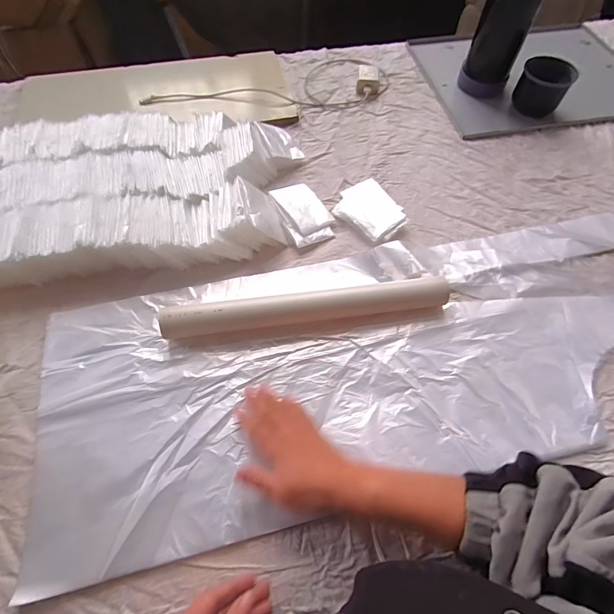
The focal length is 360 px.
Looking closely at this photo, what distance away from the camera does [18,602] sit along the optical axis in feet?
1.067

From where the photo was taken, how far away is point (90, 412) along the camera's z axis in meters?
0.415

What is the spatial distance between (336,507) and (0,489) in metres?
0.349

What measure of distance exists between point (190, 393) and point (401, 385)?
251 millimetres

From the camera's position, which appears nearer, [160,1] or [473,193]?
[473,193]

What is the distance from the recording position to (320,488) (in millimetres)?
331

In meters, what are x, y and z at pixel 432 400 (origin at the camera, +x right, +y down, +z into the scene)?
(0.148, 0.110, 0.429)

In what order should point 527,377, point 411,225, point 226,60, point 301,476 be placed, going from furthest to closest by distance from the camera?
point 226,60
point 411,225
point 527,377
point 301,476

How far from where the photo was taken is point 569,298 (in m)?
0.486

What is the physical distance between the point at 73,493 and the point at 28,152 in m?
0.483

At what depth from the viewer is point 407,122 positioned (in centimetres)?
68.8

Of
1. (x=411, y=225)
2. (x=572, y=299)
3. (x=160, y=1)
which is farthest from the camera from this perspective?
(x=160, y=1)

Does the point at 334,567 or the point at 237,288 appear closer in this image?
the point at 334,567

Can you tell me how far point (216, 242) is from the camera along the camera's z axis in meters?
0.493

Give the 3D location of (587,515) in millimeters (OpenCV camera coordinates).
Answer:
(200, 149, 260)

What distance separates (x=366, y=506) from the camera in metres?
0.323

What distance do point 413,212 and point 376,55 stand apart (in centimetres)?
45.4

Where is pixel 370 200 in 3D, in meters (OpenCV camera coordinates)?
(0.101, -0.170, 0.580)

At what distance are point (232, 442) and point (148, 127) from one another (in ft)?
1.615

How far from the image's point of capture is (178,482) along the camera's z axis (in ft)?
1.255

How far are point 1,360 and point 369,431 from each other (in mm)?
453

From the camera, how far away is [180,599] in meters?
0.345

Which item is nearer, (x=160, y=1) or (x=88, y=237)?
(x=88, y=237)
